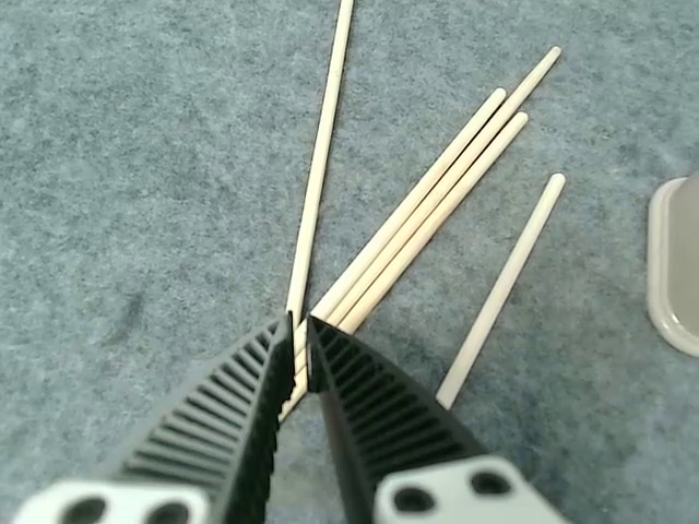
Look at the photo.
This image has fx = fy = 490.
**Question:** depth from camera for the spot at (363, 298)
(Unit: centimetres) Just the number.
**Answer:** 17.7

**Question:** Need depth of the spot at (411, 288) from the camera. (Unit: centimetres) Just the number.
**Answer:** 18.1

**Question:** Compute the norm of the vector from the spot at (368, 237) to the spot at (272, 245). (Unit: centimetres) Just the number.
**Answer:** 3.7

**Question:** Check: the spot at (485, 283) nearer than 8 centimeters to camera?
**Answer:** No.

**Question:** The spot at (368, 237) or the spot at (145, 411): which one is nearer the camera?
**Answer:** spot at (145, 411)

**Question:** From the camera, how far is the spot at (485, 191)? (Unit: centimetres) Just the number.
**Answer:** 19.7

**Question:** Is the separation between the spot at (272, 245) and the camera under 45 centimeters?
**Answer:** Yes.

